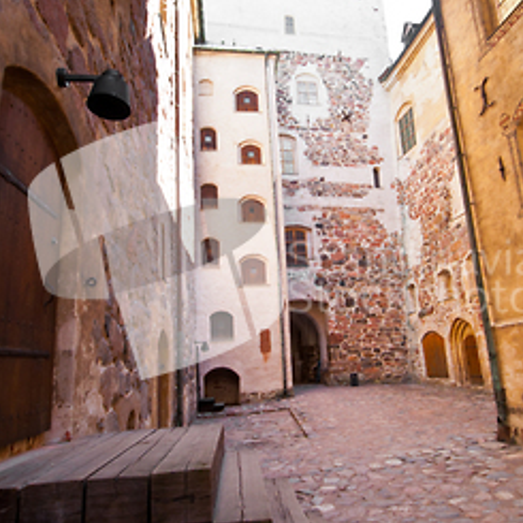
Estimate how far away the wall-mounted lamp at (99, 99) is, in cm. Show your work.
Edges: (57, 85), (128, 85)
Real span ≈ 34.9 cm
Span in the image = 128 − 57 = 71 px
Focal length ≈ 460 px
Depth = focal length × real span / span in the image = 460 × 34.9 / 71 = 226.1 cm
